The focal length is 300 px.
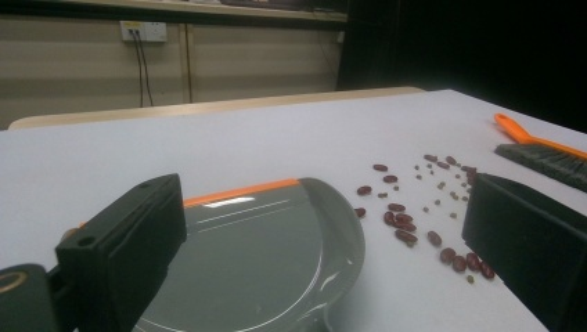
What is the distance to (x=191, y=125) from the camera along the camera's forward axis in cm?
38.5

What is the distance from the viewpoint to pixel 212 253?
20.3 cm

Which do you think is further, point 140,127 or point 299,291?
point 140,127

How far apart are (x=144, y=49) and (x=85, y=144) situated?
3.725ft

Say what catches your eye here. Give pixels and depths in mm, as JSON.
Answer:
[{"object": "dustpan", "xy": [256, 249], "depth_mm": 211}]

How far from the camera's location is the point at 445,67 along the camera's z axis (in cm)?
117.9

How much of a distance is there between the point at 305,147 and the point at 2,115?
133.1cm

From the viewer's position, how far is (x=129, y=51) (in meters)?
1.230

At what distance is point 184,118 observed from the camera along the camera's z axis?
40.0 centimetres

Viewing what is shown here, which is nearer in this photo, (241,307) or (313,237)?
(241,307)

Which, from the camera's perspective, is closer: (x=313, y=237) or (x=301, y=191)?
(x=313, y=237)

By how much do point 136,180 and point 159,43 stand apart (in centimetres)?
123.4

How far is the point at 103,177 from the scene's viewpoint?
0.881 ft

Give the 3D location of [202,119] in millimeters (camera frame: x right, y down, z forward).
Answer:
(-122, -63, 403)

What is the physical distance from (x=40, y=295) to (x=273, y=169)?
0.861 feet

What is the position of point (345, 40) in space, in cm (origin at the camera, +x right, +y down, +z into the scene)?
(27.0, -65.8, 157.1)

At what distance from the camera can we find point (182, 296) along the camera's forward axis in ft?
0.570

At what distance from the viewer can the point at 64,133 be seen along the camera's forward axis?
0.331 m
